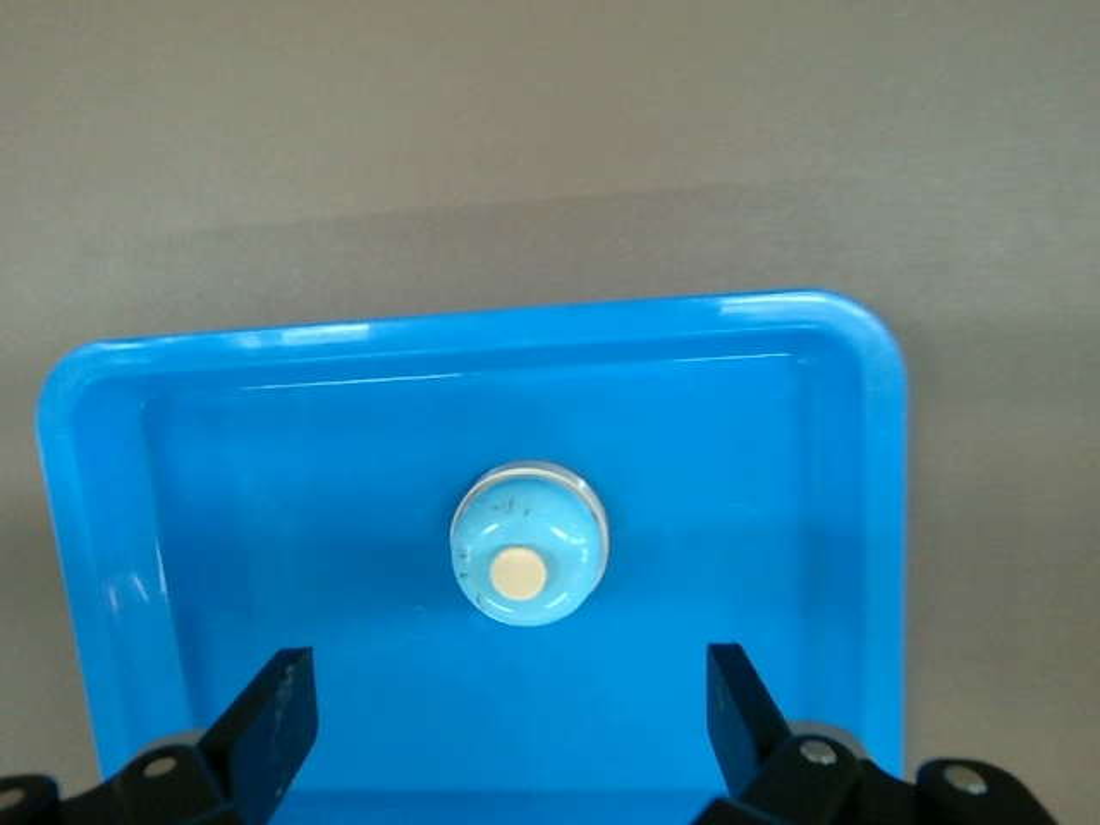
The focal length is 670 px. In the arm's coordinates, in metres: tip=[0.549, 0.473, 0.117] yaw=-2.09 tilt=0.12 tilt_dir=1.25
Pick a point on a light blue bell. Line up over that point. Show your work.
Light blue bell: pixel (528, 543)
Going straight down, the gripper lands at: (546, 551)
Gap right in the picture ≈ -0.006 m
Gap up in the picture ≈ 0.003 m
Picture right, in the arm's axes = (cos(yaw), sin(yaw)) = (cos(-2.09), sin(-2.09)) = (-0.496, -0.868)
Picture up, in the arm's axes = (-sin(yaw), cos(yaw)) = (0.868, -0.496)
Move = gap right * picture right + gap up * picture up = -0.006 * (-0.496, -0.868) + 0.003 * (0.868, -0.496) = (0.006, 0.004) m
Target = tip + move = (0.549, 0.473) + (0.006, 0.004) = (0.555, 0.477) m
Distance to move = sqrt(0.006^2 + 0.004^2) = 0.007 m
Lined up before the move (within 0.02 m)? 0.007 < 0.02, so yes
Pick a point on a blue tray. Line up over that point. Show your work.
Blue tray: pixel (466, 329)
Going straight down, the gripper lands at: (546, 551)
Gap right in the picture ≈ -0.028 m
Gap up in the picture ≈ 0.080 m
Picture right, in the arm's axes = (cos(yaw), sin(yaw)) = (cos(-2.09), sin(-2.09)) = (-0.496, -0.868)
Picture up, in the arm's axes = (-sin(yaw), cos(yaw)) = (0.868, -0.496)
Move = gap right * picture right + gap up * picture up = -0.028 * (-0.496, -0.868) + 0.080 * (0.868, -0.496) = (0.083, -0.015) m
Target = tip + move = (0.549, 0.473) + (0.083, -0.015) = (0.632, 0.458) m
Distance to move = sqrt(0.083^2 + (-0.015)^2) = 0.084 m
Lined up before the move (within 0.02 m)? 0.084 >= 0.02, so no
